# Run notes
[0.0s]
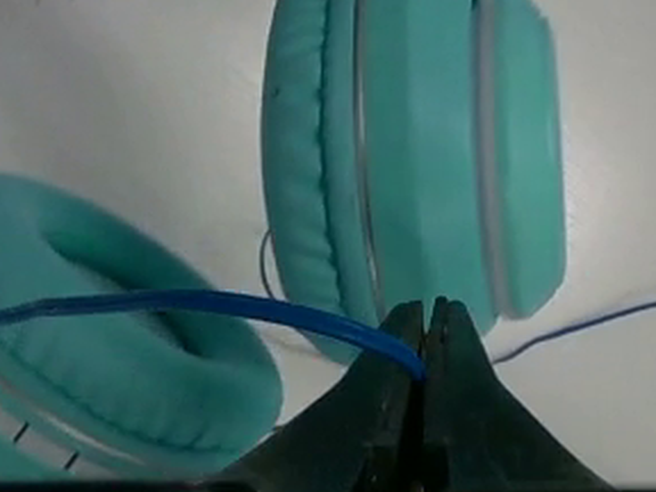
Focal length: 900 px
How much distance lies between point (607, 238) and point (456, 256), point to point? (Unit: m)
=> 0.278 m
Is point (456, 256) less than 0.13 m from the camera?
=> No
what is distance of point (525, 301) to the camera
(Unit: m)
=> 0.184 m
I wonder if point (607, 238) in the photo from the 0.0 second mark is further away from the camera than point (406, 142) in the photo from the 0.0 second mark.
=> Yes
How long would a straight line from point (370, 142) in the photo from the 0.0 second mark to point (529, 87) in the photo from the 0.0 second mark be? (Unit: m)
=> 0.034 m
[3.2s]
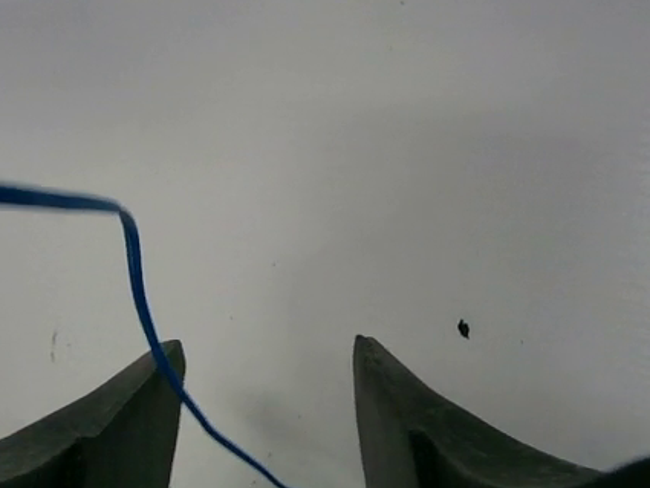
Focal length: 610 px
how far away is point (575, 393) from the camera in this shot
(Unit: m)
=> 0.144 m
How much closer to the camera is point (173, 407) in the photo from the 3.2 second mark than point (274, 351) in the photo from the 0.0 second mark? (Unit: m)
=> 0.261 m
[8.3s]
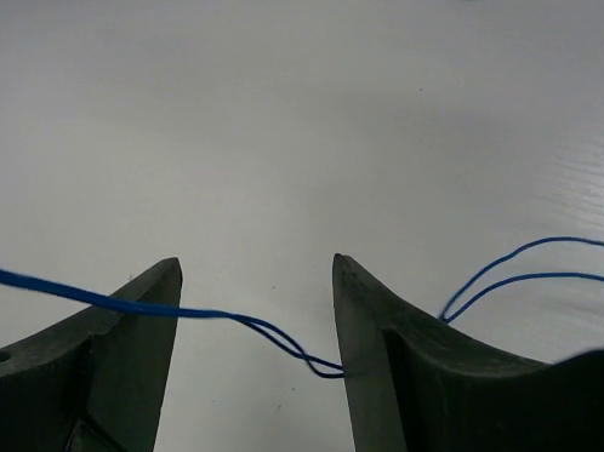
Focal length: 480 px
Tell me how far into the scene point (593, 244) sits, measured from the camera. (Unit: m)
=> 0.173 m
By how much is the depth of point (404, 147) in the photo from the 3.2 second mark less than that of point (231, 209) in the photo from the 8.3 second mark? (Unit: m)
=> 0.073 m
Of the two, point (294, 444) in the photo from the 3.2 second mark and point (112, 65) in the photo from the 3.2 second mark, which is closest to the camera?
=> Point (294, 444) in the photo from the 3.2 second mark
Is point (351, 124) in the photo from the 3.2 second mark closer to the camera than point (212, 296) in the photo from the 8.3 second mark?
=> Yes
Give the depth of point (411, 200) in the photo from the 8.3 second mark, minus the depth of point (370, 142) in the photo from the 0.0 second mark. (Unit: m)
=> 0.035 m
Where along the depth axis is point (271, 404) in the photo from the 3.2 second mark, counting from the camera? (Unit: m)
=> 0.187 m
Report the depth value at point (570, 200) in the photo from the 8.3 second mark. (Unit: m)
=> 0.178 m
